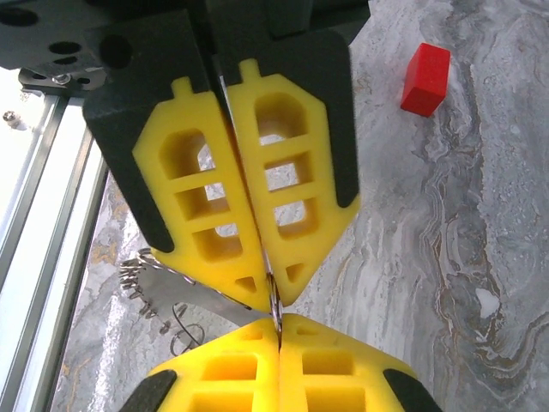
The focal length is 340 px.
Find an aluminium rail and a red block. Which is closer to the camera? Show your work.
Aluminium rail: at (51, 215), depth ≈ 24.0 cm
Red block: at (425, 79), depth ≈ 29.4 cm
Compare the depths: 24.0 < 29.4
Answer: aluminium rail
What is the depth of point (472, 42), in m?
0.367
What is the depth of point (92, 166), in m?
0.259
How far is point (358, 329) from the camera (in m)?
0.231
